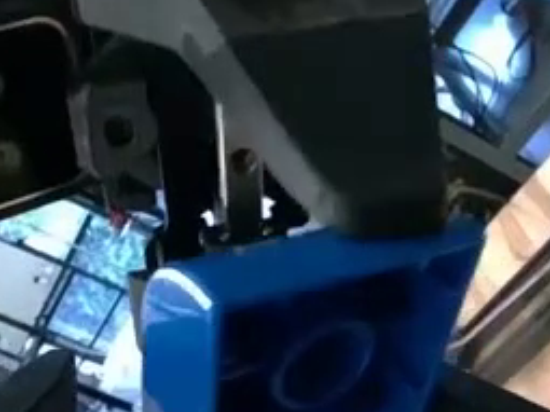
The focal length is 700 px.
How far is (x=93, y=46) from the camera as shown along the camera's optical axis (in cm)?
16.9

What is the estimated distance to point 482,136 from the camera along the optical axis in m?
2.07

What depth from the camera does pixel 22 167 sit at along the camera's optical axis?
0.17 m

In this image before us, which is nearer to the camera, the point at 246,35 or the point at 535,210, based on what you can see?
the point at 246,35

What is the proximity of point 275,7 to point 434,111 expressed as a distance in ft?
0.10

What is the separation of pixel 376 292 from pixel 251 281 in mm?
15

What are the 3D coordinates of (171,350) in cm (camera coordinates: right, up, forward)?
(-1.2, -1.7, 8.0)

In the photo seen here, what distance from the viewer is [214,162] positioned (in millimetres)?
170

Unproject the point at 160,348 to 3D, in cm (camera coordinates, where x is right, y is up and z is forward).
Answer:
(-1.4, -1.7, 8.2)

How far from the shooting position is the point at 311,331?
7.7cm

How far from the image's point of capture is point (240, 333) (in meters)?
0.07

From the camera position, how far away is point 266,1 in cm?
10.5

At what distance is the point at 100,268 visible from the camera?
455.0 centimetres

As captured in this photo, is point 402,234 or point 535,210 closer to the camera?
point 402,234

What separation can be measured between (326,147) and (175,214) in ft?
0.31

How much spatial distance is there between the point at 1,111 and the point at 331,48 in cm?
9.9

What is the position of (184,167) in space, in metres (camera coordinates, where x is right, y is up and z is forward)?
(-0.022, 0.009, 0.169)

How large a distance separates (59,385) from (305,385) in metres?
0.03

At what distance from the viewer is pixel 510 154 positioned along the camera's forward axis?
79.56 inches
